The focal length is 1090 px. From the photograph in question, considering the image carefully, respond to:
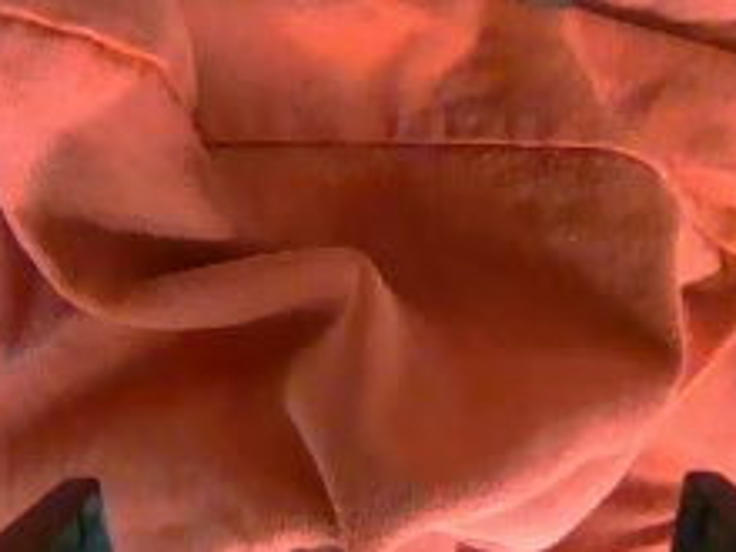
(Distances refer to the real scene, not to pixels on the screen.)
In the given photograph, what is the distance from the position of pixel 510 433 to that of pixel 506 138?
5.5 centimetres

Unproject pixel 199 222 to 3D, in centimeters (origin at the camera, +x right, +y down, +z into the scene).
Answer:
(-2.5, -0.8, 16.6)

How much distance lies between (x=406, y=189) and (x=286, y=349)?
0.133 ft

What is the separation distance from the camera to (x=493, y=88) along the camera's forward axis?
0.194 meters

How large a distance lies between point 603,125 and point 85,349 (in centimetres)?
10.1

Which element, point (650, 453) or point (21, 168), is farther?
point (650, 453)

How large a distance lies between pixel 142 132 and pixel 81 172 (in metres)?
0.010

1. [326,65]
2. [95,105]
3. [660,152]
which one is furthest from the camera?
[660,152]

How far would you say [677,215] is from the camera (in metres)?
0.198

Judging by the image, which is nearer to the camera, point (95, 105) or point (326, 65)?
point (95, 105)

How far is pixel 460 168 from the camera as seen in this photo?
19.2cm

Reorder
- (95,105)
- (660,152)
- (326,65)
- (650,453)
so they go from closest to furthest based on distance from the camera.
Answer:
(95,105) → (326,65) → (660,152) → (650,453)

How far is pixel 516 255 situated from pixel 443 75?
1.38 inches

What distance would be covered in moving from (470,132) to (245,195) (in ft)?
0.137

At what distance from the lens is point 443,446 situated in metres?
0.164

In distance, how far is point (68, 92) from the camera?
15.2 cm

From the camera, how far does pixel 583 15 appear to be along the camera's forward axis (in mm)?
202

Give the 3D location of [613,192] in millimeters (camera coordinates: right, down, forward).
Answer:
(44, -15, 193)

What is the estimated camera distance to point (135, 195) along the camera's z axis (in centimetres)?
16.0

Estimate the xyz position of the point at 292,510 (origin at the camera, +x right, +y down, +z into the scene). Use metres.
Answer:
(-0.010, 0.032, 0.158)

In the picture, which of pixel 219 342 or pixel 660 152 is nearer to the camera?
pixel 219 342

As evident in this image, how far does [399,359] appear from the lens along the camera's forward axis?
171 millimetres

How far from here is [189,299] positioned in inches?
6.29
